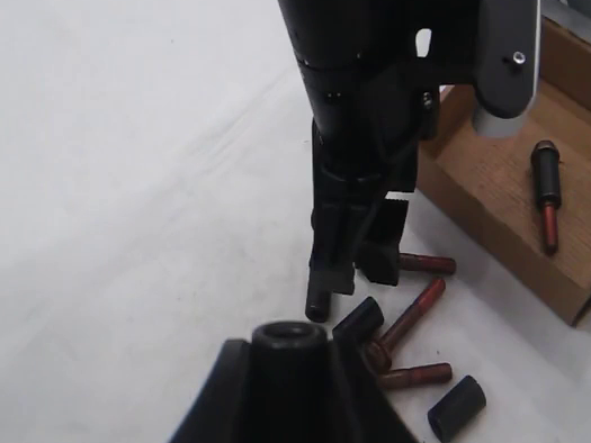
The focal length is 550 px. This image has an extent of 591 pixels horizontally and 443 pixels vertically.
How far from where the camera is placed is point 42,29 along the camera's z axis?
0.491m

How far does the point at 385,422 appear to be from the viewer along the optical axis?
0.089m

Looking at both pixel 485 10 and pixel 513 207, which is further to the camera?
pixel 513 207

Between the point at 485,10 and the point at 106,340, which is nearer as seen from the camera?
the point at 485,10

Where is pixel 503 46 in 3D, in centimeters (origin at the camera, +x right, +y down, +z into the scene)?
(7.5, -6.3, 20.3)

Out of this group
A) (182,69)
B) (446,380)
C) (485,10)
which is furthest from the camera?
(182,69)

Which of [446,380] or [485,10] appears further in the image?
[446,380]

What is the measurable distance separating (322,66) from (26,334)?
0.844 ft

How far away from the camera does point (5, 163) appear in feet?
1.353

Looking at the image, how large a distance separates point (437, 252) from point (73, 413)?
23.5 cm

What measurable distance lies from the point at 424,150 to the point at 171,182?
0.178 meters

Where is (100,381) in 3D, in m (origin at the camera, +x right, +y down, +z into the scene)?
(-0.112, 0.092, 0.323)

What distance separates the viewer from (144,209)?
0.383 m

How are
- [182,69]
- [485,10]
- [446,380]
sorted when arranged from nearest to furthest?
[485,10]
[446,380]
[182,69]

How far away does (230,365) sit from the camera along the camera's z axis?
0.104 metres

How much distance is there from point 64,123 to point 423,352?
0.312 metres

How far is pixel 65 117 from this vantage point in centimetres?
43.3

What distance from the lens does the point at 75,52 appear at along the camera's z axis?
1.549 ft

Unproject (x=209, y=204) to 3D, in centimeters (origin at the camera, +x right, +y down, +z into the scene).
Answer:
(-5.9, -1.2, 38.3)

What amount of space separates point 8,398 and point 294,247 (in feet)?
0.617

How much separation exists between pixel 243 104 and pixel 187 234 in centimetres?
12.1

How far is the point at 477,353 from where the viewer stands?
1.051 ft

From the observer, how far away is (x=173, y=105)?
1.424ft
